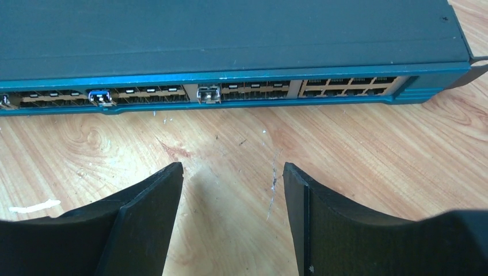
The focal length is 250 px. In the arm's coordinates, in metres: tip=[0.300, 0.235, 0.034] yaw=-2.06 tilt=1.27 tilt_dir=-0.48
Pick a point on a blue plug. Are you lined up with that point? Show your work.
Blue plug: pixel (100, 96)
Where the gripper would land if it went straight down: (233, 175)
Gap right in the image ≈ -0.081 m
Gap up in the image ≈ 0.042 m
Image right, in the arm's axes = (cos(yaw), sin(yaw)) = (cos(-2.06), sin(-2.06)) = (-0.470, -0.883)
Image up, in the arm's axes = (-sin(yaw), cos(yaw)) = (0.883, -0.470)
Move = gap right · image right + gap up · image up = -0.081 · (-0.470, -0.883) + 0.042 · (0.883, -0.470) = (0.075, 0.052) m
Goal = tip + move = (0.300, 0.235) + (0.075, 0.052) = (0.375, 0.287) m
Distance to move = √(0.075² + 0.052²) = 0.091 m
Lined up (within 0.02 m)? 0.091 ≥ 0.02, so no
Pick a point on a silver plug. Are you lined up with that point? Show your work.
Silver plug: pixel (209, 94)
Where the gripper would land if it went straight down: (233, 175)
Gap right in the image ≈ -0.014 m
Gap up in the image ≈ 0.043 m
Image right, in the arm's axes = (cos(yaw), sin(yaw)) = (cos(-2.06), sin(-2.06)) = (-0.470, -0.883)
Image up, in the arm's axes = (-sin(yaw), cos(yaw)) = (0.883, -0.470)
Move = gap right · image right + gap up · image up = -0.014 · (-0.470, -0.883) + 0.043 · (0.883, -0.470) = (0.045, -0.008) m
Goal = tip + move = (0.300, 0.235) + (0.045, -0.008) = (0.345, 0.227) m
Distance to move = √(0.045² + (-0.008)²) = 0.046 m
Lined up (within 0.02 m)? 0.046 ≥ 0.02, so no
